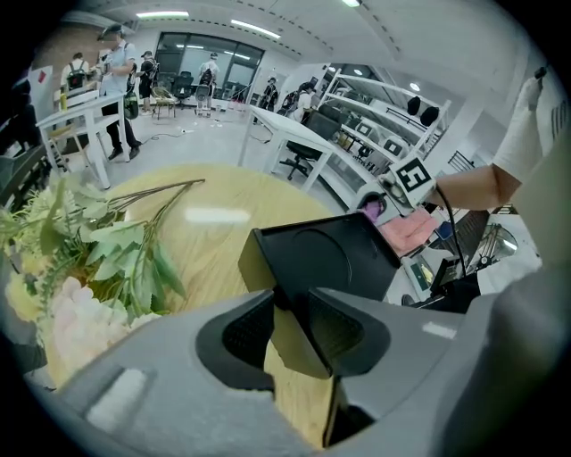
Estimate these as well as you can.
Q1. Give an estimate of the distance between the surface at x=263, y=129 and the box at x=335, y=253.
(A) 14.7 feet (B) 26.4 feet (C) 47.2 feet
A1. (A)

Q2. I'm trying to tell which is farther from the camera, the box at x=335, y=253 or the surface at x=223, y=141.
(A) the surface at x=223, y=141 (B) the box at x=335, y=253
A2. (A)

Q3. Range to the surface at x=263, y=129?
(A) 11.5 feet (B) 7.3 feet (C) 18.3 feet
A3. (A)

Q4. Say the depth of the surface at x=335, y=125.
(A) 3.6 feet (B) 5.6 feet
A4. (B)

Q5. distance from camera to the surface at x=171, y=204?
(A) 0.1 feet (B) 0.3 feet (C) 0.6 feet
A5. (C)

Q6. At what distance from the camera does the surface at x=314, y=185 appear?
(A) 1.7 feet (B) 15.5 feet (C) 7.4 feet (D) 3.6 feet
A6. (C)

Q7. which of the surface at x=338, y=196 and the surface at x=308, y=263 does the camera see from farther away
(A) the surface at x=308, y=263 (B) the surface at x=338, y=196
A7. (B)

Q8. Now find how far the surface at x=314, y=185 is from the surface at x=335, y=125.
(A) 5.2 feet (B) 3.3 feet
A8. (B)

